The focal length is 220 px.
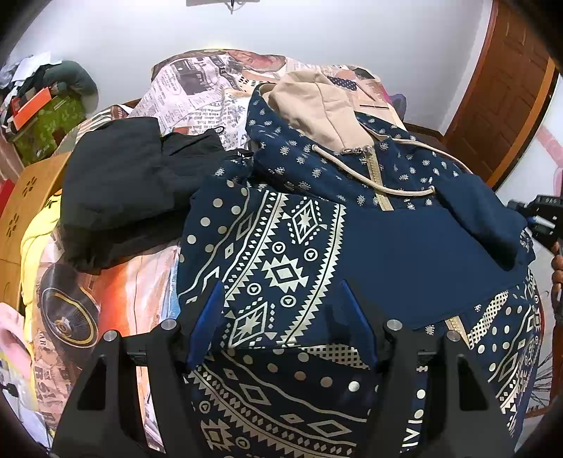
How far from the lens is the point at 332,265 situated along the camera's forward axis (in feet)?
0.58

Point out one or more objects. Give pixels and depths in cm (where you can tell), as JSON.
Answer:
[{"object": "navy hoodie", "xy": [387, 247], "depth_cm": 19.3}, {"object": "yellow garment", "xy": [35, 240]}, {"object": "black garment", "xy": [134, 190], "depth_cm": 18.2}, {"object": "wooden door", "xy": [503, 92]}, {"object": "printed sheet", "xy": [197, 92], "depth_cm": 37.1}, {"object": "wooden headboard", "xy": [21, 211]}]

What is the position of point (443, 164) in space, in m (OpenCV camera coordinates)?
(0.232, -0.090, 0.237)

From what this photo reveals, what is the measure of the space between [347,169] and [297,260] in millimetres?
129

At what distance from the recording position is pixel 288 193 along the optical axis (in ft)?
0.68

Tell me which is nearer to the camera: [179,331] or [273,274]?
[179,331]

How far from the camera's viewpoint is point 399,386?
4.4 cm

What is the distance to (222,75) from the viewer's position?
40.8 centimetres

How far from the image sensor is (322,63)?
3.524ft

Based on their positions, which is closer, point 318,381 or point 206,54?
point 318,381

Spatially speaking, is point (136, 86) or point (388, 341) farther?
point (136, 86)

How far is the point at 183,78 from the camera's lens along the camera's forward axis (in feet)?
1.21

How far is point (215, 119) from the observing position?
1.194ft

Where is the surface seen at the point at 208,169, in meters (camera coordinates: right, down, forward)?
(-0.080, -0.063, 0.221)

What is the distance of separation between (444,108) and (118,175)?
2.35m

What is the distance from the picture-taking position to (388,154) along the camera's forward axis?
22.7 centimetres

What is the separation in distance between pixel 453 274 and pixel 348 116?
0.25 metres

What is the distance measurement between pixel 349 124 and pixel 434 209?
164 mm
